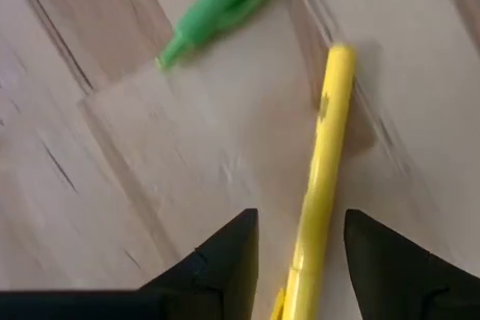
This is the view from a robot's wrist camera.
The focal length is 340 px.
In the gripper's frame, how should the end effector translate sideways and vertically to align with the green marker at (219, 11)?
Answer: left: 2.9 cm, then up: 6.6 cm
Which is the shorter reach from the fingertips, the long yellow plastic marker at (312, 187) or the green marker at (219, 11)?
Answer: the long yellow plastic marker
